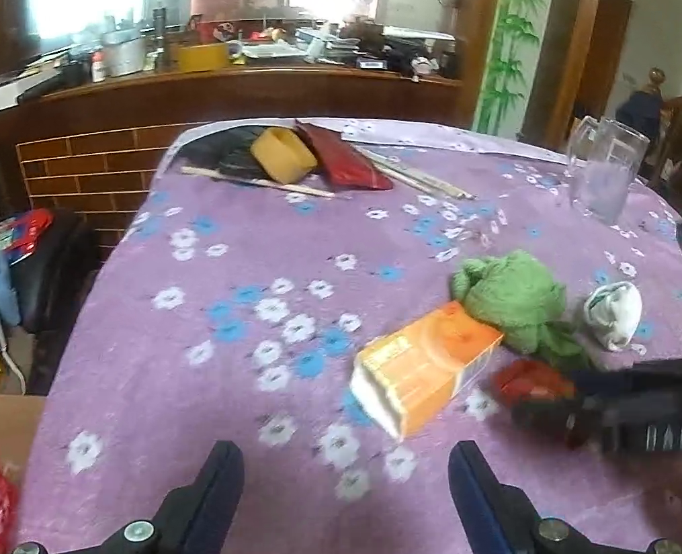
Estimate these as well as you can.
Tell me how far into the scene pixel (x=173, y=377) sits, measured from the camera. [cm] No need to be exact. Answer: About 24 cm
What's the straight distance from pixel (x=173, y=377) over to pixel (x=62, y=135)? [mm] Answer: About 884 mm
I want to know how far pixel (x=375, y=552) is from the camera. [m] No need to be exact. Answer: About 0.17 m
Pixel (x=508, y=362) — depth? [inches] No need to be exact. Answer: About 11 in
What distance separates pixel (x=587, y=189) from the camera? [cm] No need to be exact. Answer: About 53 cm
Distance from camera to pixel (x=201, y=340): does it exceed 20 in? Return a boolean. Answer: False
